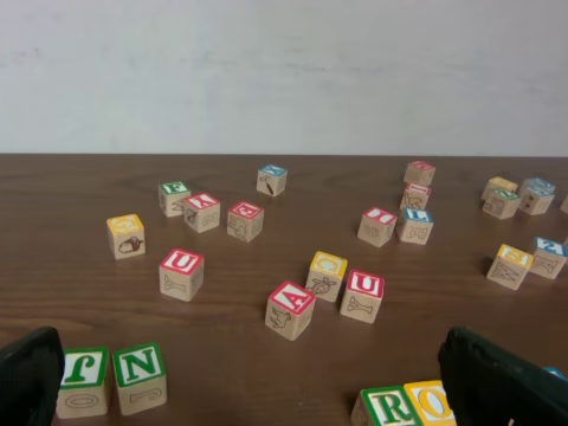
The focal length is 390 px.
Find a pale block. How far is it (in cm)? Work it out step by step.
Pixel: (140, 365)
Edge pixels: (116, 382), (165, 374)
Apparent span = √((165 − 116)² + (382 − 374)²) = 50 px
Actual span ≈ 2.9 cm
Depth = focal length × actual span ÷ apparent span = 390 × 2.9 ÷ 50 = 22.6 cm
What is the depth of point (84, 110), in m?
0.552
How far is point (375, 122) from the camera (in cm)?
64.5
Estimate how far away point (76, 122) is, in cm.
55.8
